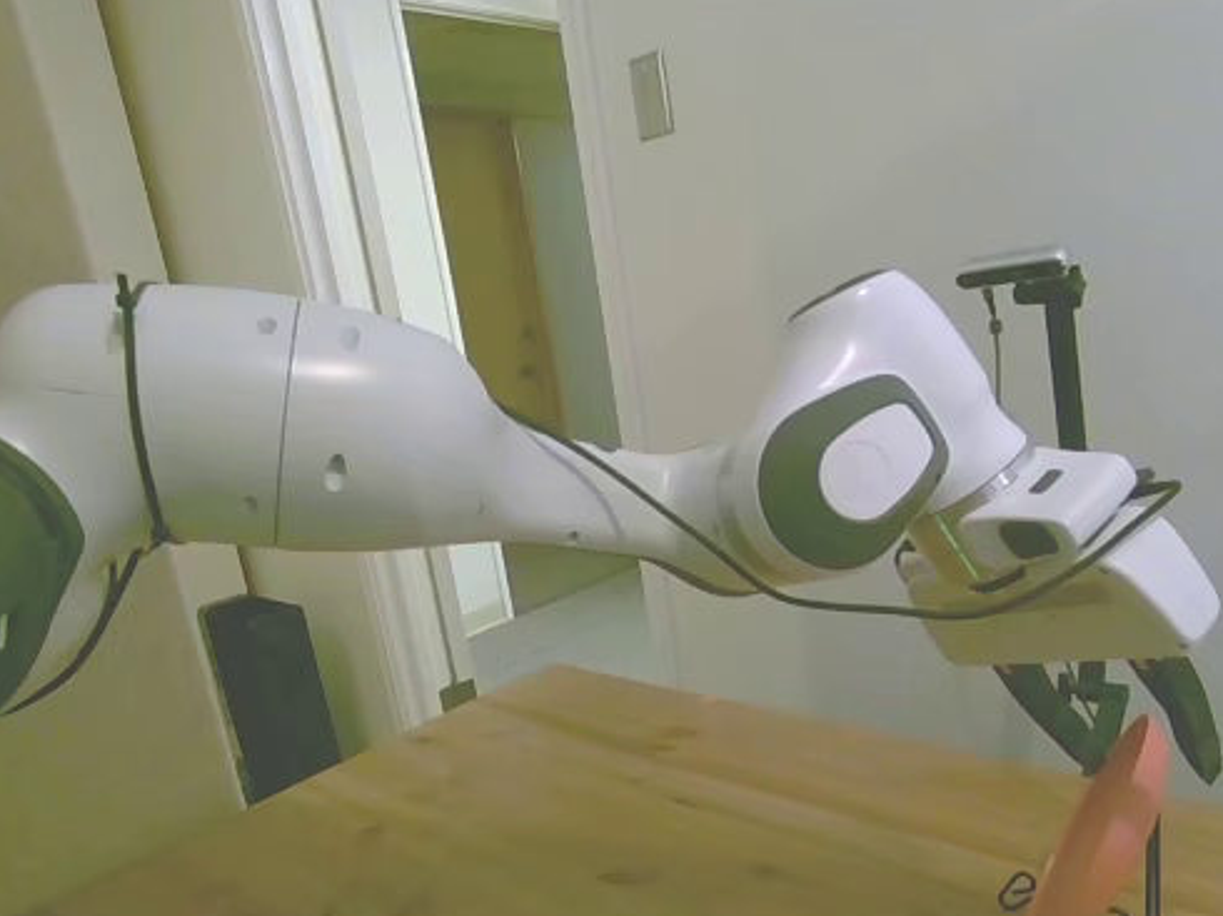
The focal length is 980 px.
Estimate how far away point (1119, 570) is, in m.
0.49
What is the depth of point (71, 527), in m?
0.34
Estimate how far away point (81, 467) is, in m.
0.36
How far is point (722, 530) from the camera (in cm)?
52.4
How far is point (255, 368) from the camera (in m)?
0.38
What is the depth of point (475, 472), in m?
0.44
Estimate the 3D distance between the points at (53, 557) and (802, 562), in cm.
31.3
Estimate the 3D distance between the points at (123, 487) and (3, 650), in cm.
7.5
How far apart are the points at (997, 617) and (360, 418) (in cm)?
38.8
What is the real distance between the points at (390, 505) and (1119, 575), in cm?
34.8
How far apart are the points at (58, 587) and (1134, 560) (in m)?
0.46
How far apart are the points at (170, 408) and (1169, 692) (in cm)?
50.1
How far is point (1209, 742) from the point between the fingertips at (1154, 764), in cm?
5.5
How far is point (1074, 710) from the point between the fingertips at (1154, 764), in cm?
5.6
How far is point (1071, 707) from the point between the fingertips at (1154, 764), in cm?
5.8
